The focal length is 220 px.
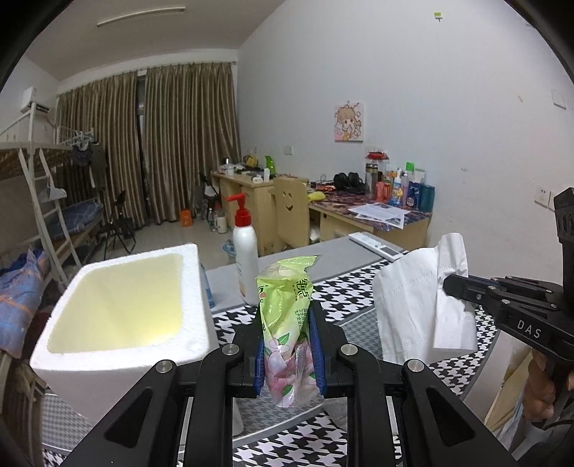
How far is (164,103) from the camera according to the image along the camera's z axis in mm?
2528

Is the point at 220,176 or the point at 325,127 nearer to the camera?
the point at 325,127

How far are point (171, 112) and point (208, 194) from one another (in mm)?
1609

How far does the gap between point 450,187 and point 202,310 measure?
4.169ft

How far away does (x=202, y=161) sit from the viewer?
3.274 meters

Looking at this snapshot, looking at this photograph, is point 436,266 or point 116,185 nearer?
point 436,266

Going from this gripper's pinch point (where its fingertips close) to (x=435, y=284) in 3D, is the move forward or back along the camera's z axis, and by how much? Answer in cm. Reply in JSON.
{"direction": "forward", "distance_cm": 3.8}

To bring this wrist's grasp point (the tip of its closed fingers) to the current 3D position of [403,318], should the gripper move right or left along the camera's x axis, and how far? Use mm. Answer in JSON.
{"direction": "right", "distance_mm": 113}

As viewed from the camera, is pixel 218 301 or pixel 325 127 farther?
pixel 325 127

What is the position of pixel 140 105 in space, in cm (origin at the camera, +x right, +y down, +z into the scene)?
(-241.1, -236.5, 240.9)

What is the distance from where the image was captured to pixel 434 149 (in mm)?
934

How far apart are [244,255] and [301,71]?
7.144 feet

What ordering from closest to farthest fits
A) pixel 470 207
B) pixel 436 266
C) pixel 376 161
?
pixel 436 266 → pixel 470 207 → pixel 376 161

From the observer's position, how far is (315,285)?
455 millimetres

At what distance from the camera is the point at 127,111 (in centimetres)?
225.0

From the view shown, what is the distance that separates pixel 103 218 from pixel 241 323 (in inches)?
143.61

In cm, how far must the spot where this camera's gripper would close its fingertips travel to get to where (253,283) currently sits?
25.7

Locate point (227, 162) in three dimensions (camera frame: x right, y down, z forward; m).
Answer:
(-0.948, -1.369, 3.180)

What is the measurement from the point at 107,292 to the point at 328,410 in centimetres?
30.3

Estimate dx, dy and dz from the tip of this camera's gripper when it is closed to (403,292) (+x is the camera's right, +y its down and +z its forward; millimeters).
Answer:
(116, 7, 68)

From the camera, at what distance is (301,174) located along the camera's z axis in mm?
2113

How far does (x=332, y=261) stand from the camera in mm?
552

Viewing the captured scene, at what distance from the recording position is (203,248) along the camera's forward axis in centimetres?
238.5

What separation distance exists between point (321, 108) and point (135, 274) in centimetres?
191.1

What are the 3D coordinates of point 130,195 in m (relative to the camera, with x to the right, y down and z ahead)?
(-2.534, -0.874, 2.802)

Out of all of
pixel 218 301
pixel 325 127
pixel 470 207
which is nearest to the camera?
pixel 218 301

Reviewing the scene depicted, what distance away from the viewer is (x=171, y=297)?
9.89 inches
